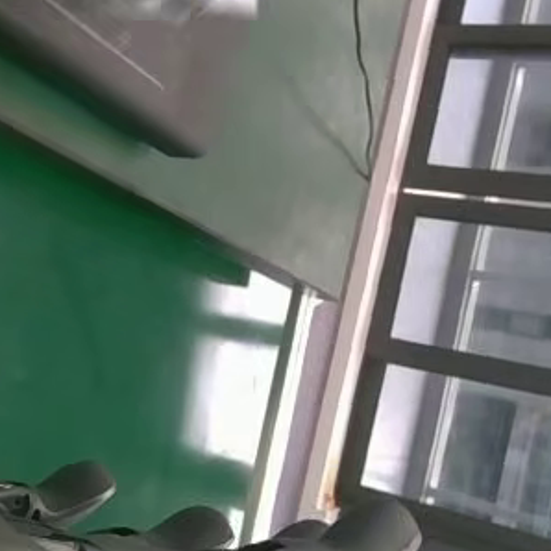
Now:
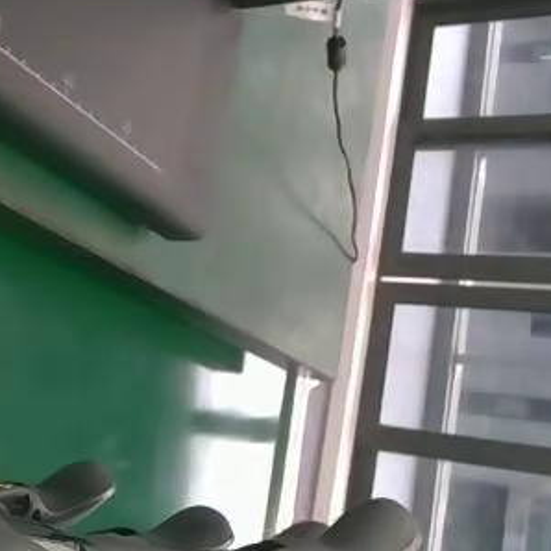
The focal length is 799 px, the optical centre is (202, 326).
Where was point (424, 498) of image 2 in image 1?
[429, 412]
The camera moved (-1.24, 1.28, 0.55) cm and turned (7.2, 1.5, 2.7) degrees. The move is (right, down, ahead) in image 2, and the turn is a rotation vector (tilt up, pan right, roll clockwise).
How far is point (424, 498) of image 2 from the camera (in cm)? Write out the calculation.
In image 1: (429, 412)
Lens distortion: small
Without the rotation = (429, 412) rotated by (-7.2, -1.5, -2.7) degrees = (417, 504)
Disparity in x = 417 − 424 = -7 px, too small to triangulate
Depth by eye ≈ 274.4 cm
